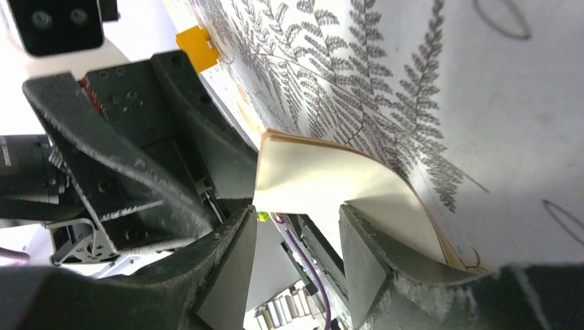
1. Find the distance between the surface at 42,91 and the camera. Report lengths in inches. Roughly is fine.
6 in
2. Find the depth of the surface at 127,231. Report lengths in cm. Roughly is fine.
17 cm
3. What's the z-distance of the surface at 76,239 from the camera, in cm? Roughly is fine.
28 cm
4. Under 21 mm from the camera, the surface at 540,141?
no
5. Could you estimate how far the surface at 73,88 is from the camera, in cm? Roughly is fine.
16 cm
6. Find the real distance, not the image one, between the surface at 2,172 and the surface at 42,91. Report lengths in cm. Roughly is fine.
9 cm
